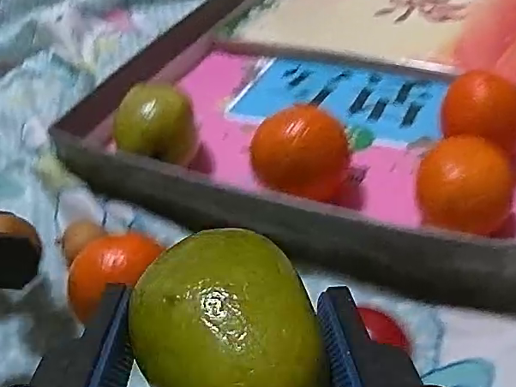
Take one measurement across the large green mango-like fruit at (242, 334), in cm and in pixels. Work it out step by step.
Real size ≈ 3.8 cm
Edge pixels: (149, 386), (309, 298)
Apparent size = √((309 − 149)² + (386 − 298)²) = 183 px
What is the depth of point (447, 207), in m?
0.167
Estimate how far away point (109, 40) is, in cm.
35.6
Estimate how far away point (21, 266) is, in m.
0.164
